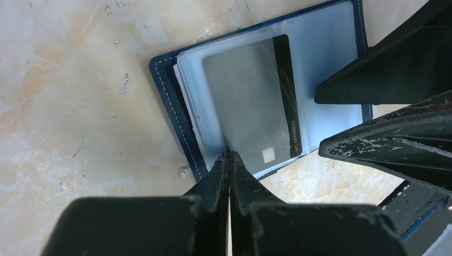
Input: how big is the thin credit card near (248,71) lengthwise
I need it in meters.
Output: That's around 0.084 meters.
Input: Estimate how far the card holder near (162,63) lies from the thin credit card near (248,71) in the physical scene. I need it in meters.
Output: The distance is about 0.051 meters.
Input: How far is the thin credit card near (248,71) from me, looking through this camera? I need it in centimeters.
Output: Depth: 14.2 centimeters.
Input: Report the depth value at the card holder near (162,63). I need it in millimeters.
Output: Its depth is about 126 millimeters.
